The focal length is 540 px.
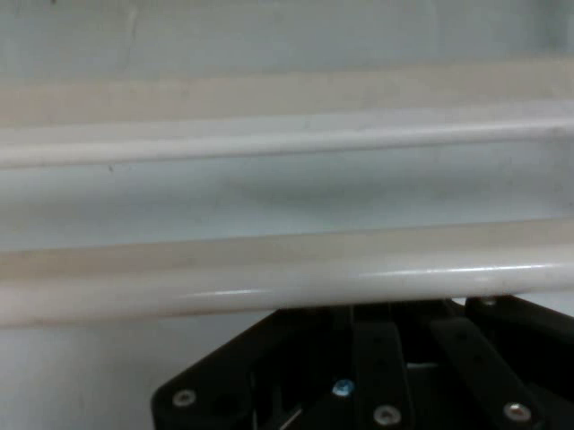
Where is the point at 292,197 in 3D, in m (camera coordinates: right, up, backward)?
(0.003, 0.008, -0.262)

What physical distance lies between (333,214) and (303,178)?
0.074ft

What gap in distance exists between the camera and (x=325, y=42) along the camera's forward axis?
0.964ft

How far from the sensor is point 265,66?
285mm

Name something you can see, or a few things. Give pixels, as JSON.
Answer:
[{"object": "handle", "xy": [287, 277]}]

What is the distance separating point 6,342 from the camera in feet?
0.799

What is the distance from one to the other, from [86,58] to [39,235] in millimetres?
95

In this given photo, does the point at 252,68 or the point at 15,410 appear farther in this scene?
the point at 252,68

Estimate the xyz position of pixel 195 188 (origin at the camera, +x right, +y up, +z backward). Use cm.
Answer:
(-4.5, 1.3, -26.3)

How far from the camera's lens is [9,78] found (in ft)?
0.922

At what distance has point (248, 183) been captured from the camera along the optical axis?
26.3 cm

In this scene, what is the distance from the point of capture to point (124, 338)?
0.244 m

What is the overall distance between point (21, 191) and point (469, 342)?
0.732 ft

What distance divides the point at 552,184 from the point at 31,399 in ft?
0.853

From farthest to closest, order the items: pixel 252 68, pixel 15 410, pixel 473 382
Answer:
pixel 252 68 → pixel 15 410 → pixel 473 382

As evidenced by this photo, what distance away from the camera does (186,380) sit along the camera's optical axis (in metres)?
0.113

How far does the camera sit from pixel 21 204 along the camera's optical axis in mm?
260
